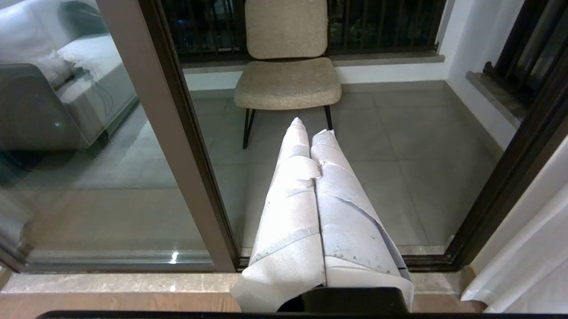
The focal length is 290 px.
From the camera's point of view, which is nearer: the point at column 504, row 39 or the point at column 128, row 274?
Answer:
The point at column 128, row 274
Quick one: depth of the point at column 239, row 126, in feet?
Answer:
Around 6.8 ft
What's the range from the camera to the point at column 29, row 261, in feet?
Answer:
Around 4.2 ft
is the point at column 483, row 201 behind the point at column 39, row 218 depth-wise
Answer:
No
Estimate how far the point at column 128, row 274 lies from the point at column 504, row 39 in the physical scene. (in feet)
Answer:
Around 7.7 ft
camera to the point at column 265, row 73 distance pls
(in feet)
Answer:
Around 6.0 ft
